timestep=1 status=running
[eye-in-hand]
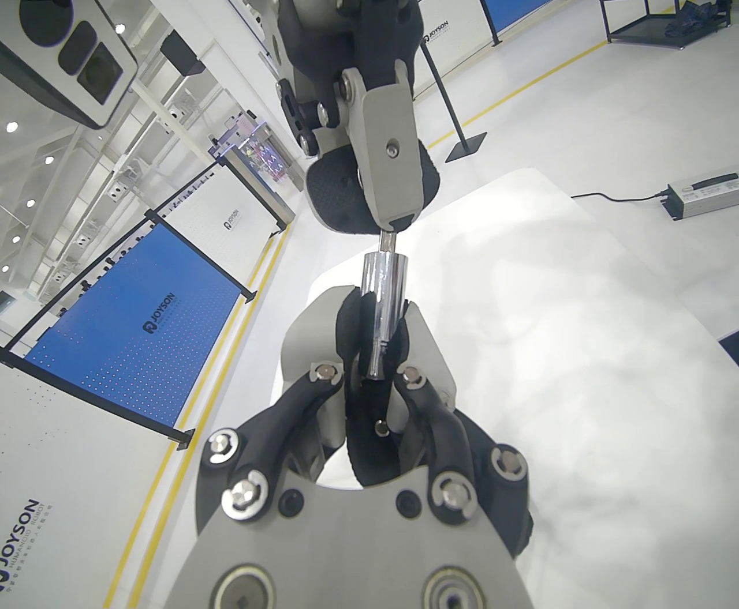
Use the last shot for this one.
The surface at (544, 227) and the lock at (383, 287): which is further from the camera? I think the surface at (544, 227).
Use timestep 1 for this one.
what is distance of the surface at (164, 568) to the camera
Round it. It's roughly 1.3 m from the lens.
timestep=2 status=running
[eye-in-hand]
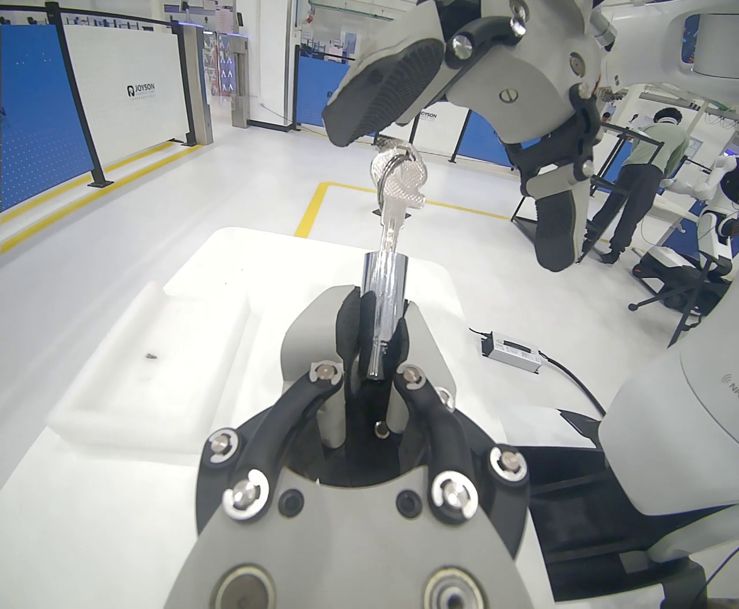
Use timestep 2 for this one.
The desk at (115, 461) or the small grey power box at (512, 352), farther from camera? The small grey power box, by depth.
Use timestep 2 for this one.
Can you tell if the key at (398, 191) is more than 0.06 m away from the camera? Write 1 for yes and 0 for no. 1
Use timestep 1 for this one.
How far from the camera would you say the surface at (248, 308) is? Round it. Approximately 2.9 m.
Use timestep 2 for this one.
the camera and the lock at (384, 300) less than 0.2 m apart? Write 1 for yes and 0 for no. 1
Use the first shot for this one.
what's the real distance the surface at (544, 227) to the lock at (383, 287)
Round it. My estimate is 0.5 m.
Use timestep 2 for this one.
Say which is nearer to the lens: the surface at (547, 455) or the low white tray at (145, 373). The low white tray at (145, 373) is in front.
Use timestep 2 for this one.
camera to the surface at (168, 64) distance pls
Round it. I'd say 2.5 m.
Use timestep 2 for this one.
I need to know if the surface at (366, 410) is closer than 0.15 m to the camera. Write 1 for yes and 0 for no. 1
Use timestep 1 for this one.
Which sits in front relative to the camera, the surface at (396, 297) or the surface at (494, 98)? The surface at (396, 297).
